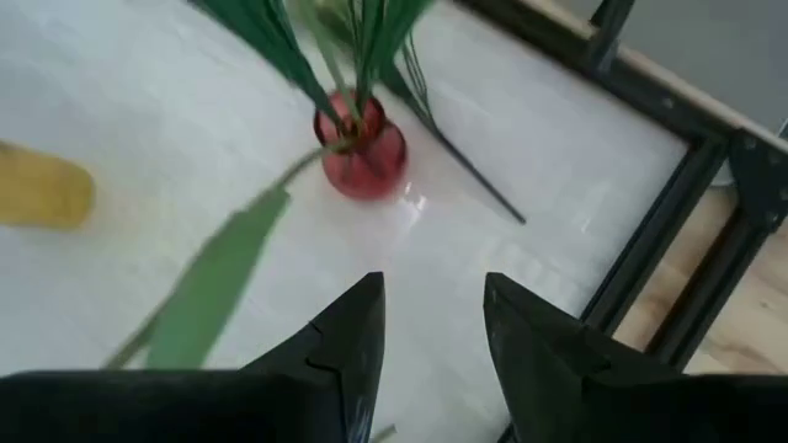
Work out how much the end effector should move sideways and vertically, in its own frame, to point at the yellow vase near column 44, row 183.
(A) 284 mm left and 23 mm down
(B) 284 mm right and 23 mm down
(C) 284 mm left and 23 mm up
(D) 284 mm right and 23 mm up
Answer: (A) 284 mm left and 23 mm down
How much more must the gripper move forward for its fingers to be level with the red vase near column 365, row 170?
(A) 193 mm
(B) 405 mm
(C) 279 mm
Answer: (A) 193 mm
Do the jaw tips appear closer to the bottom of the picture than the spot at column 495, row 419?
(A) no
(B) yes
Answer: (A) no
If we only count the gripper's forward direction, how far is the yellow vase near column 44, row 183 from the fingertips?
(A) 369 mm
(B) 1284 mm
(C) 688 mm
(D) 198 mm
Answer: (D) 198 mm
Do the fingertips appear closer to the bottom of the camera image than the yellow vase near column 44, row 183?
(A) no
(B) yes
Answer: (B) yes
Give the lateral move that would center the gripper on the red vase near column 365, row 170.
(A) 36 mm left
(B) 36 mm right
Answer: (A) 36 mm left
